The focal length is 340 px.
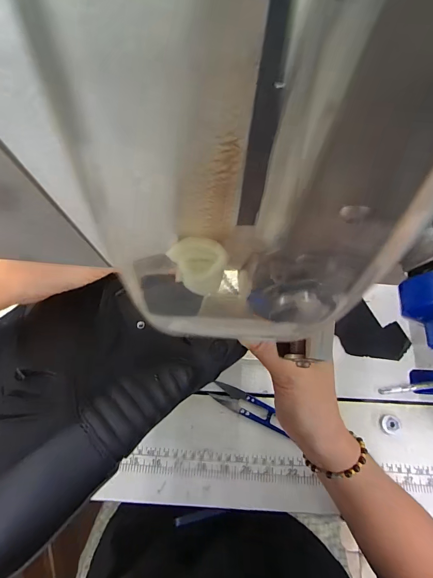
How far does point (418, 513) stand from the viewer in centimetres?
29.7

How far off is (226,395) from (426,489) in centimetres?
24.5

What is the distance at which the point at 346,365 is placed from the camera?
1.411ft

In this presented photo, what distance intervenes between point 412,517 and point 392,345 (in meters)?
0.200

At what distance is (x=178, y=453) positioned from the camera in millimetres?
389

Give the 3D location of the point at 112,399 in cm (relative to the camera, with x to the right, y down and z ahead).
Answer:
(-6.2, 6.6, 20.1)

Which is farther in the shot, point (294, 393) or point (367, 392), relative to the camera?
point (367, 392)

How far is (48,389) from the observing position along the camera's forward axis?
0.644 feet

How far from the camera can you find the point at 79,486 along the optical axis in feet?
0.605

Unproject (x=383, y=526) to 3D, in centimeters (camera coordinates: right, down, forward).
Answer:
(14.4, 20.5, 29.2)

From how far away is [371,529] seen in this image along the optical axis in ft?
0.986

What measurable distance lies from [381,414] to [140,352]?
0.324m

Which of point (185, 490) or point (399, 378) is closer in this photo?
point (185, 490)

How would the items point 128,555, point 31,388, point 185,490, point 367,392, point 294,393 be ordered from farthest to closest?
1. point 128,555
2. point 367,392
3. point 185,490
4. point 294,393
5. point 31,388

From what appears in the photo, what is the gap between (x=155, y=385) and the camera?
0.217 meters

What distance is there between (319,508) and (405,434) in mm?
134

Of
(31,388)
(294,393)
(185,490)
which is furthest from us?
(185,490)

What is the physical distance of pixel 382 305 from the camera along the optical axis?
44.9 centimetres

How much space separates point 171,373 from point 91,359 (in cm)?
5.1

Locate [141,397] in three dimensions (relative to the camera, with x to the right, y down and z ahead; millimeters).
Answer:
(-47, 68, 212)

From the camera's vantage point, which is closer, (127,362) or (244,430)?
(127,362)

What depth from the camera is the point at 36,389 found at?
19.6 centimetres

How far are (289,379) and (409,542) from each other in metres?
0.197
